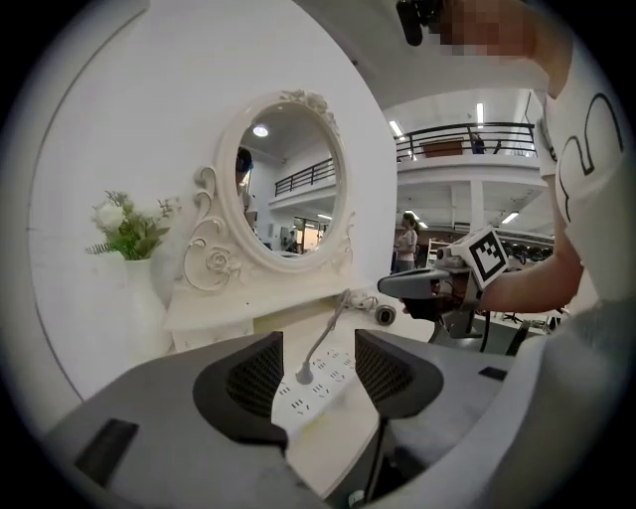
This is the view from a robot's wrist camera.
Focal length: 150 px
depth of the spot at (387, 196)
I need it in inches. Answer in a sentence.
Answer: From where the picture was taken, the spot at (387, 196) is about 40.6in away.
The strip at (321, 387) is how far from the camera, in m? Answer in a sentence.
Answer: The camera sees the strip at (321, 387) at a depth of 0.198m.
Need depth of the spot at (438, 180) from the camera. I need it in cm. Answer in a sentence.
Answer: The camera is separated from the spot at (438, 180) by 223.8cm.
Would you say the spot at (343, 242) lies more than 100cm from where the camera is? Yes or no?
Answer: No
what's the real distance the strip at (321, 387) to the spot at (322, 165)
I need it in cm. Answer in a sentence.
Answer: The actual distance between the strip at (321, 387) and the spot at (322, 165) is close to 72.3cm.
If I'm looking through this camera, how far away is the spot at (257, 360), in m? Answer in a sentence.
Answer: Seen from the camera, the spot at (257, 360) lies at a depth of 0.065m.
